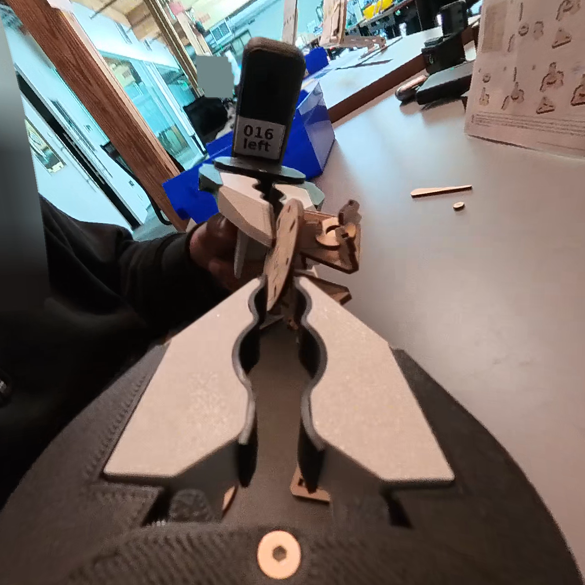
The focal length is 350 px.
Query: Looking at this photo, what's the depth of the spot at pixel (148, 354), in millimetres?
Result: 90 mm.
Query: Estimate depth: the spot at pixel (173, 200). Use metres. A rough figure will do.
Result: 0.65 m.
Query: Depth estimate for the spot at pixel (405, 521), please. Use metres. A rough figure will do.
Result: 0.06 m.
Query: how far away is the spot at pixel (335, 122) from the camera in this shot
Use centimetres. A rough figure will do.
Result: 83 cm.
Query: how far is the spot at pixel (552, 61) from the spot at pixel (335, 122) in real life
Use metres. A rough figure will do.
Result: 0.58 m.
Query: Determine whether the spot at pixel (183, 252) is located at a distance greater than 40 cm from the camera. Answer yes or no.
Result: No.
